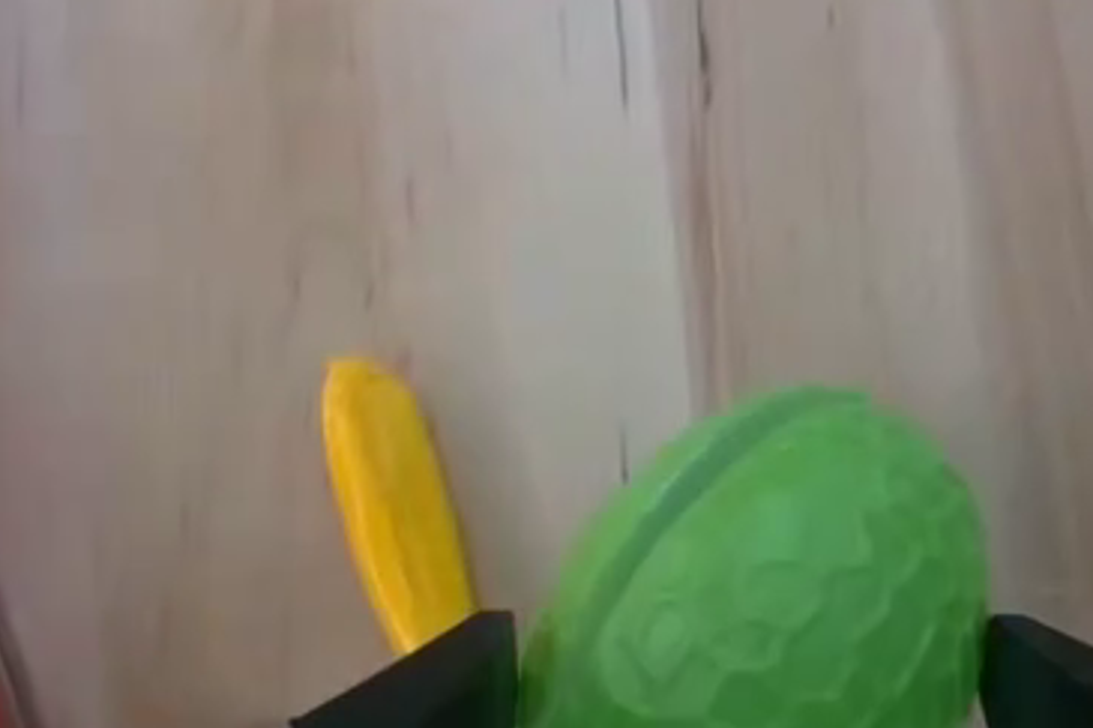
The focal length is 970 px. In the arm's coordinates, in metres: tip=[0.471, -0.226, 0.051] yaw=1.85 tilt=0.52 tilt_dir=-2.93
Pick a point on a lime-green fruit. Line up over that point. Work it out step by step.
Lime-green fruit: pixel (753, 657)
Where the gripper would land: (753, 654)
Gap right in the picture ≈ -0.001 m
Gap up in the picture ≈ -0.001 m
Picture right, in the arm's axes = (cos(yaw), sin(yaw)) = (cos(1.85), sin(1.85)) = (-0.276, 0.961)
Picture up, in the arm's axes = (-sin(yaw), cos(yaw)) = (-0.961, -0.276)
Move = gap right × picture right + gap up × picture up = -0.001 × (-0.276, 0.961) + (-0.001) × (-0.961, -0.276) = (0.001, -0.001) m
Goal = tip + move = (0.471, -0.226) + (0.001, -0.001) = (0.472, -0.227) m
Length of the move = √(0.001² + (-0.001)²) = 0.001 m
Lined up before moving (within 0.02 m)? 0.001 < 0.02, so yes
